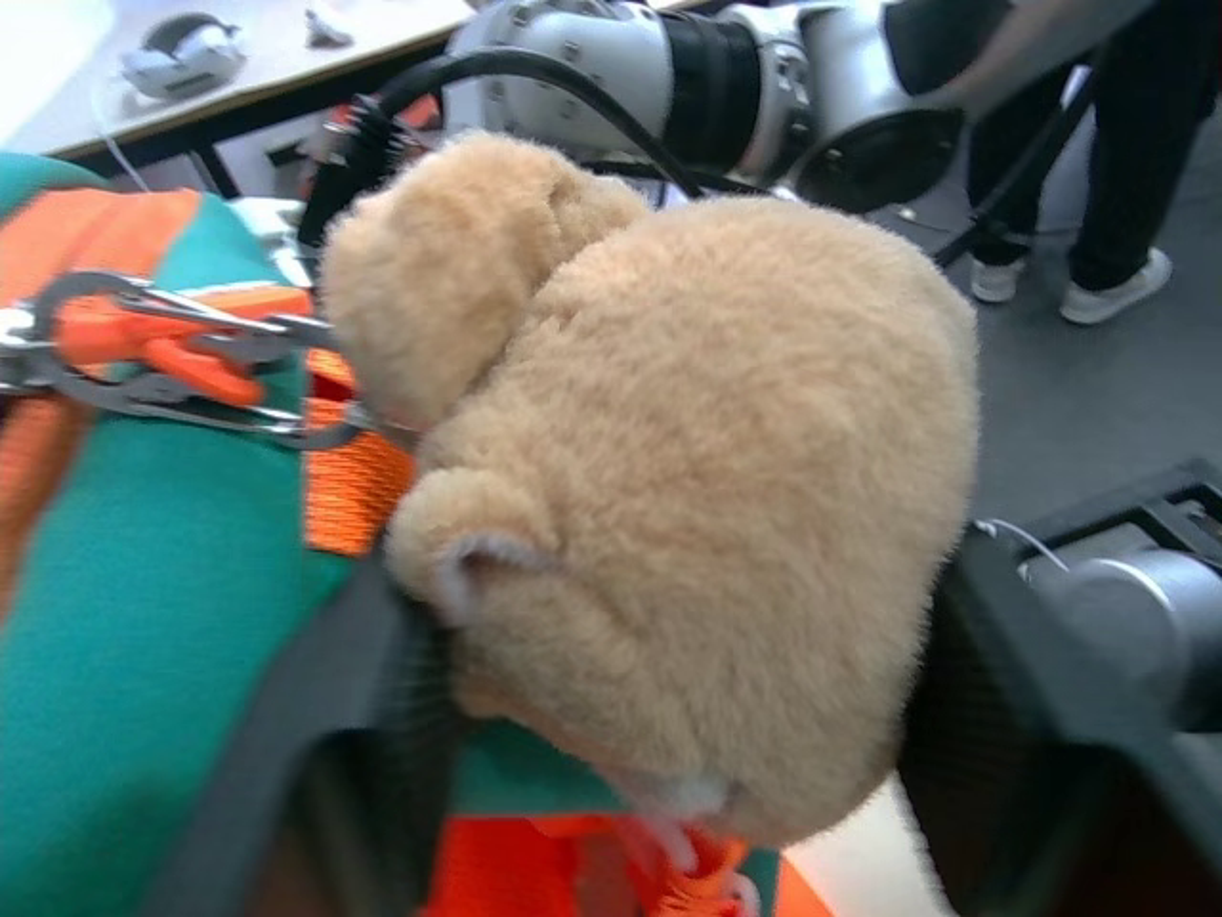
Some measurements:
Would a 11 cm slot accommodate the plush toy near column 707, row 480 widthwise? Yes.
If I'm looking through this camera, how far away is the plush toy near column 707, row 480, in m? 0.068 m.
